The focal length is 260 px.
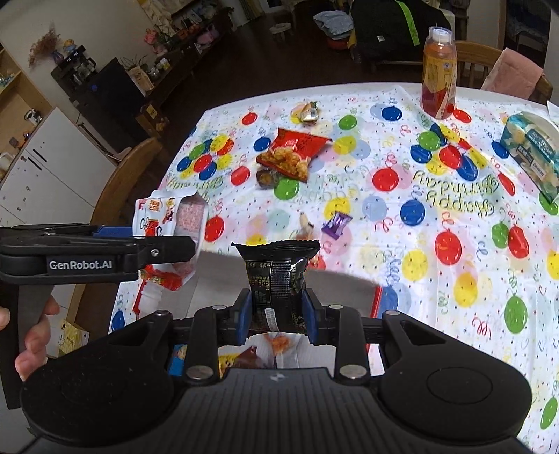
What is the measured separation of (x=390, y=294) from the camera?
30.7 cm

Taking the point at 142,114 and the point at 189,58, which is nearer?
the point at 142,114

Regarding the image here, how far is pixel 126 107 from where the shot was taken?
6.098ft

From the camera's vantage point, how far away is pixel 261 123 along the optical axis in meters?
0.555

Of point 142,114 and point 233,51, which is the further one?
point 233,51

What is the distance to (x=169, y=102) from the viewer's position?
2.493 metres

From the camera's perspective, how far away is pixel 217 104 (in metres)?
2.071

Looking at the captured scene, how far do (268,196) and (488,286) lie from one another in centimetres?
37.6

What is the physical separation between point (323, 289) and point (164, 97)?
278.0cm

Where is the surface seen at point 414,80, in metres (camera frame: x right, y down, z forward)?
(1.014, -1.119, 1.481)

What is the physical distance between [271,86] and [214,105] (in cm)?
52.9

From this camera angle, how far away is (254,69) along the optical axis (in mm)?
2243

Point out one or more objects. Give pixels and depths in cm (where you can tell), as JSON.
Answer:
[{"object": "small wrapped sweet", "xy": [307, 111], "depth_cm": 47.8}, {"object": "small dark sweet", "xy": [267, 178], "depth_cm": 43.0}, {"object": "clear container", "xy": [265, 352]}, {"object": "purple candy", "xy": [336, 223], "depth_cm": 37.5}, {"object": "bottle", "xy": [438, 77], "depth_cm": 33.3}, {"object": "tissue pack", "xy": [531, 150]}]

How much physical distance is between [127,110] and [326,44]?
6.644 ft

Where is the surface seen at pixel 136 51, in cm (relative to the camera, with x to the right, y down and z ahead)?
(-158.7, -205.7, 210.7)

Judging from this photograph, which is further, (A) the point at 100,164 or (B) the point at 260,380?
(A) the point at 100,164

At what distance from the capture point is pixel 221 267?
322 mm

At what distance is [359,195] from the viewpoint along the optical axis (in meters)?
0.389
